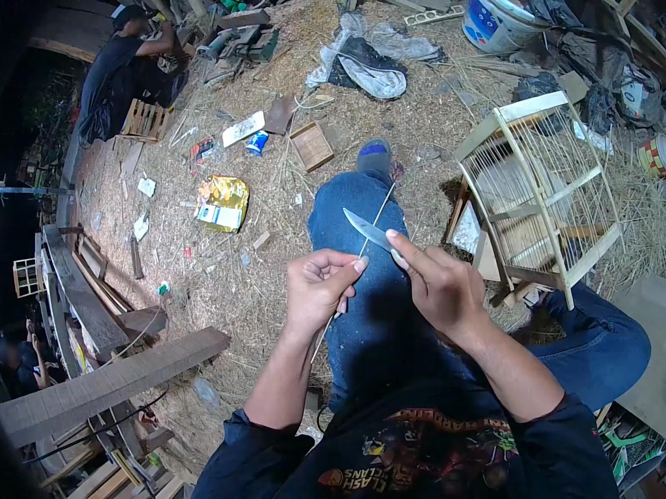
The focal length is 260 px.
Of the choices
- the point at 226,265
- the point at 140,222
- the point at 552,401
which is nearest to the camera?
the point at 552,401

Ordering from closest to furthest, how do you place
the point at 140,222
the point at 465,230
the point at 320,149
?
1. the point at 465,230
2. the point at 320,149
3. the point at 140,222

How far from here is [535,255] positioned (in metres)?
0.50

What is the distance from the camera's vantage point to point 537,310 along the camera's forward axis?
2.210 ft

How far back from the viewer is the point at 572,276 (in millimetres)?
272

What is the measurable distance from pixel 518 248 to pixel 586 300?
23.9cm

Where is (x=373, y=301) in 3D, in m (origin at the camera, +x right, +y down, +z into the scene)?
(0.055, 0.071, 0.339)

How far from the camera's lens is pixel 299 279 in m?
0.30

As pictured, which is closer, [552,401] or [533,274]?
[552,401]

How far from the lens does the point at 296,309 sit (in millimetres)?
303

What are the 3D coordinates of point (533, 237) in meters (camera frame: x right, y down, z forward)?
(0.498, -0.034, 0.498)

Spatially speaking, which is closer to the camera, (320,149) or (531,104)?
(531,104)

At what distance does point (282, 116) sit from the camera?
87.1cm

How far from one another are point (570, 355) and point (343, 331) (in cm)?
42.7

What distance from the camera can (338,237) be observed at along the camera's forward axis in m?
0.33

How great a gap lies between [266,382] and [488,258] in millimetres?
536

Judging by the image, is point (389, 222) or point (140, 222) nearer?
point (389, 222)

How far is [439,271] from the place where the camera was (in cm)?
26.2

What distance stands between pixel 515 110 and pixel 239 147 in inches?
39.11

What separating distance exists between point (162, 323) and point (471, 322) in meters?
1.39

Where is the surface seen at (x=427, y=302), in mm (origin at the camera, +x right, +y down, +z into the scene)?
(110, 63, 283)

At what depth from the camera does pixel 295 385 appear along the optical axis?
1.076 feet

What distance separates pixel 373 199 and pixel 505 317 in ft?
2.33
